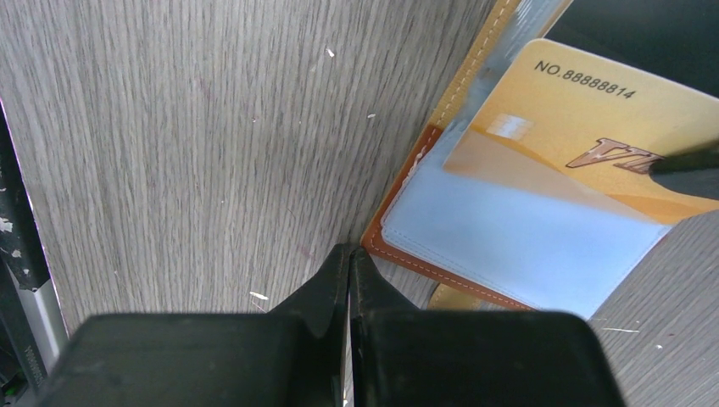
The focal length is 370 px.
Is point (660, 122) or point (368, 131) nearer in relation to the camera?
point (660, 122)

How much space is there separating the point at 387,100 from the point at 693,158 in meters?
0.085

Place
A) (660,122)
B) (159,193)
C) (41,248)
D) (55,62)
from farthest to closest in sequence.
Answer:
(41,248) → (159,193) → (55,62) → (660,122)

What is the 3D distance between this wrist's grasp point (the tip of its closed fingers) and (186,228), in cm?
6.7

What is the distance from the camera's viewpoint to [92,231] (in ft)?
0.503

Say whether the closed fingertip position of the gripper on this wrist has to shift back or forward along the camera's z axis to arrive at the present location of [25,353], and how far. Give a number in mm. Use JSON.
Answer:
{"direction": "forward", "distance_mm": 45}

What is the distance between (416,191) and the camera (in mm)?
130

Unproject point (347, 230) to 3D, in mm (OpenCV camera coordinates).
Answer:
(-3, 9, 147)

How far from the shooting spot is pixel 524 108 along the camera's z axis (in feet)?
0.327

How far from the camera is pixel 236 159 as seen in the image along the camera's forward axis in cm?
13.3

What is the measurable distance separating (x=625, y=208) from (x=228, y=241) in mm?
148

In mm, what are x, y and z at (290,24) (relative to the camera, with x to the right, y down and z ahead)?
(-19, -54, 108)

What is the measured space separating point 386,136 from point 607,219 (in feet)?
0.271

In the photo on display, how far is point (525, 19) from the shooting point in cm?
10.0

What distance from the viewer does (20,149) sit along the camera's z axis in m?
0.134

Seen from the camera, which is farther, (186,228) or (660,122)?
(186,228)

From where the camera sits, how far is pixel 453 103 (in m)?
0.115

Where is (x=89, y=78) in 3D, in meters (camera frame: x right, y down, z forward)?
(-0.087, -0.043, 0.119)

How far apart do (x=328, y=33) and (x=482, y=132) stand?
0.055 m

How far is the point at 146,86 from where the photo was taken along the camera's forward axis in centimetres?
12.0

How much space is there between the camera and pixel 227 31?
0.360 feet

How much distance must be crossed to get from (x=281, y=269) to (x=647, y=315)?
0.168 meters

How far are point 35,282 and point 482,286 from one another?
0.668 feet

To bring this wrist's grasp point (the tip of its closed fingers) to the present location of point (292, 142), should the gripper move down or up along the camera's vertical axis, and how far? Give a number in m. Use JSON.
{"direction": "up", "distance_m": 0.041}

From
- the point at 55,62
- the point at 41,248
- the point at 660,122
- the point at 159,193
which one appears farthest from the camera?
the point at 41,248

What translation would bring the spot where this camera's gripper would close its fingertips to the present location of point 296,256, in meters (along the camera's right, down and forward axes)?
(-0.022, 0.002, 0.006)
